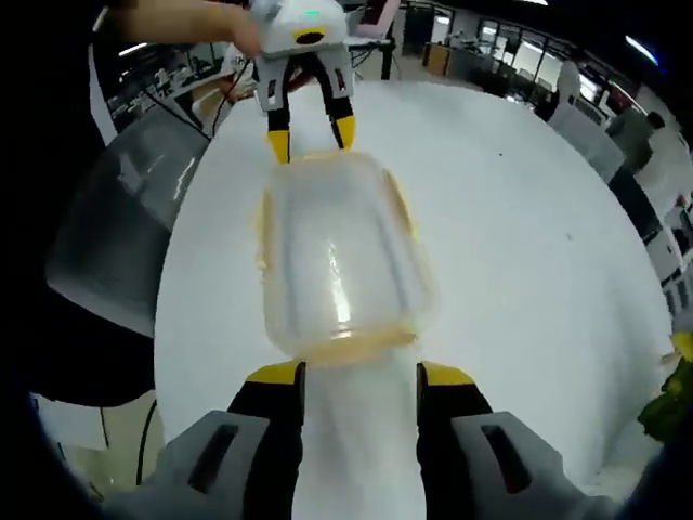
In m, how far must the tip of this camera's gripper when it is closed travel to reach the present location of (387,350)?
0.07

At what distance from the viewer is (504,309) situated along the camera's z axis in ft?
0.66

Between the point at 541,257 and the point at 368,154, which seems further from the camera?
the point at 368,154

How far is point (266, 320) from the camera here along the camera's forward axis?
0.662 ft

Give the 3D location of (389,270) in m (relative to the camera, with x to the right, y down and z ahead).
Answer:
(0.034, 0.006, 0.226)

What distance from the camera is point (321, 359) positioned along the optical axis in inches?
7.26

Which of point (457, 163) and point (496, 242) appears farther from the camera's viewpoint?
point (457, 163)

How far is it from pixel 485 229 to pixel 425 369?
0.23 metres

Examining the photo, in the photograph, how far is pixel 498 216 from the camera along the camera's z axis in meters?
0.27

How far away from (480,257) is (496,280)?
1.28 inches

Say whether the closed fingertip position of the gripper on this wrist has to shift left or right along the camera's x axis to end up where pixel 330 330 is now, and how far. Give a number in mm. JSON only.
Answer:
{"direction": "left", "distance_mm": 33}

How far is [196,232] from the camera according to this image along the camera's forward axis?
259 millimetres

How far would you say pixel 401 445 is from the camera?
14.4cm

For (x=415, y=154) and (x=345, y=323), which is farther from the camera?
(x=415, y=154)

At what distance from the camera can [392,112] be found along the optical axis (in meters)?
0.42

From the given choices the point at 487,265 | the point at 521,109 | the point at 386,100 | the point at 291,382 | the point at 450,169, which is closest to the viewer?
the point at 291,382

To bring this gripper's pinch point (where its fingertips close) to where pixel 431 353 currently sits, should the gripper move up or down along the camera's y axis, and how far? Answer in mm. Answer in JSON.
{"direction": "down", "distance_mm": 24}

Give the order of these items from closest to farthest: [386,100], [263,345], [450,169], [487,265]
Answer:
1. [263,345]
2. [487,265]
3. [450,169]
4. [386,100]

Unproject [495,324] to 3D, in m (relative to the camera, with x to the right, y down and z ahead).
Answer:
(0.141, 0.061, 0.195)

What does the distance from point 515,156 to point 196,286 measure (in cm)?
60.0

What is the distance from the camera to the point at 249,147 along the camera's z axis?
358 millimetres

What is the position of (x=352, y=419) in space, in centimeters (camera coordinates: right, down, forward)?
(-0.2, 12.8, 15.7)

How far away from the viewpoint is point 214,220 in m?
0.27

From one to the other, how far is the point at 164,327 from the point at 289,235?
0.19m

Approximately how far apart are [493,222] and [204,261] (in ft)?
1.21

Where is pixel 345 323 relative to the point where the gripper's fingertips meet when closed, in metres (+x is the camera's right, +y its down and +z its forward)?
(-0.019, -0.003, 0.072)

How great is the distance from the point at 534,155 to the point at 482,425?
0.60 metres
